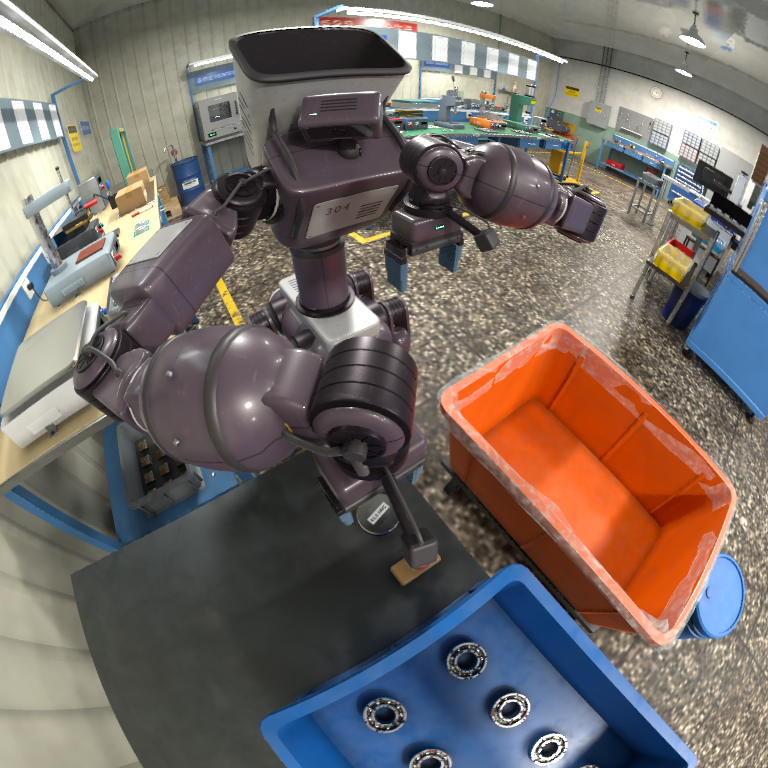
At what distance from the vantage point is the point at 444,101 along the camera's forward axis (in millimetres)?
2420

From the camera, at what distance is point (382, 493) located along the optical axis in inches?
18.58

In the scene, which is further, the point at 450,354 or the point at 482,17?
the point at 482,17

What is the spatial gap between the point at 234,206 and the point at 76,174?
9.478 ft

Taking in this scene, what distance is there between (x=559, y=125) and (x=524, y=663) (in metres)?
9.271

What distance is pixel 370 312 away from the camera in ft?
3.363

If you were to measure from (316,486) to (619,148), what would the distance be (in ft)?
27.372

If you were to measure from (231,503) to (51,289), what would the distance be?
3.819 ft

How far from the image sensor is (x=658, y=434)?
87.4cm

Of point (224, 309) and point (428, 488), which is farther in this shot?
point (224, 309)

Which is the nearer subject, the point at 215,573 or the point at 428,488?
the point at 215,573

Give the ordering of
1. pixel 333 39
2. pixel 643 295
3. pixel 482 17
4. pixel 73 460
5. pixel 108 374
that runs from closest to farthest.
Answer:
pixel 108 374
pixel 333 39
pixel 73 460
pixel 643 295
pixel 482 17

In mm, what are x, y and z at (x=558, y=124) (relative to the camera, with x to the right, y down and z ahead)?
(4139, -6155, 5607)

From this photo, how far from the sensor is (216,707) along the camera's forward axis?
259 millimetres

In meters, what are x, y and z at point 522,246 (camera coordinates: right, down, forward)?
(1.174, -1.166, 2.545)

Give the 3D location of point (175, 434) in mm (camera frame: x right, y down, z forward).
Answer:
(-155, 37, 217)

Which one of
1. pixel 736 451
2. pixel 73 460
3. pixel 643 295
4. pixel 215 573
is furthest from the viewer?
pixel 643 295

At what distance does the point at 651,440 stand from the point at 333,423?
119.5 cm

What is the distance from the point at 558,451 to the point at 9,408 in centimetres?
167.7

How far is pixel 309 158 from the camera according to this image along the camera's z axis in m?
0.525

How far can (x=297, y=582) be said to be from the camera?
38.8 centimetres

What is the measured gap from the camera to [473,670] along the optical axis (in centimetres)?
29.5

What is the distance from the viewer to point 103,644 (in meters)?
0.279
